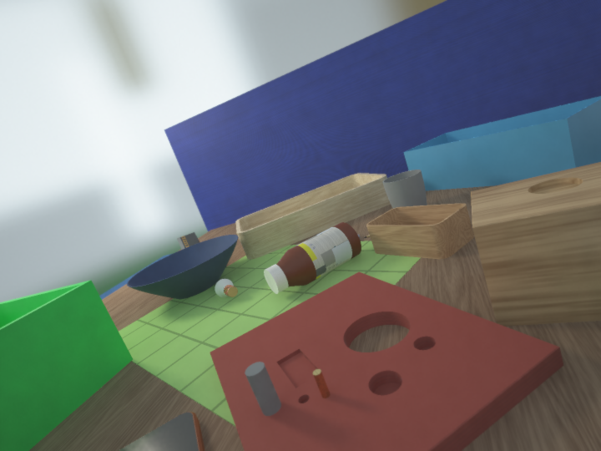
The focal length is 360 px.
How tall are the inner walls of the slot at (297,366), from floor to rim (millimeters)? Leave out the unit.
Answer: 3
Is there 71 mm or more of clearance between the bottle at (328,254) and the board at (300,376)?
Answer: No.
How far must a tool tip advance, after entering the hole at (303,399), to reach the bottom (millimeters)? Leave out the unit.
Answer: 4
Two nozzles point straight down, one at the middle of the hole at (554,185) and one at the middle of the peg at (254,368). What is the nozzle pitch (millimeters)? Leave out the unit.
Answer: 223
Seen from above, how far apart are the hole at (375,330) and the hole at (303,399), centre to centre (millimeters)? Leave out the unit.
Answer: 73
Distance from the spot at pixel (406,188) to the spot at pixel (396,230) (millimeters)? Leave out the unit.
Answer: 133
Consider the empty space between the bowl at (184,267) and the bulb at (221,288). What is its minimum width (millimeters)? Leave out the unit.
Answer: 29
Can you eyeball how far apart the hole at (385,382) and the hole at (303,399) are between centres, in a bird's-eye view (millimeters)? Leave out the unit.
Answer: 50
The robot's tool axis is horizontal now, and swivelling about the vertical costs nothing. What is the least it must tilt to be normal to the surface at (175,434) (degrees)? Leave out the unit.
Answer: 90
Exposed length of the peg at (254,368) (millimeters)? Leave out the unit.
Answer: 29
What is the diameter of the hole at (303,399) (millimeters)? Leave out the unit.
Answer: 7
